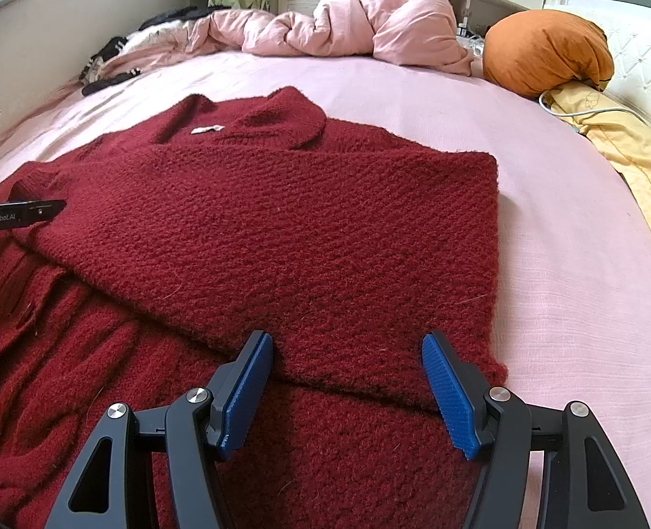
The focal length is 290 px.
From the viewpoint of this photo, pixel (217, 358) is 11.3 cm away.
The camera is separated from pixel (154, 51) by 69.6 cm.
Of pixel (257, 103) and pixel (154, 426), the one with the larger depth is pixel (257, 103).
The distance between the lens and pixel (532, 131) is 32.0 cm.
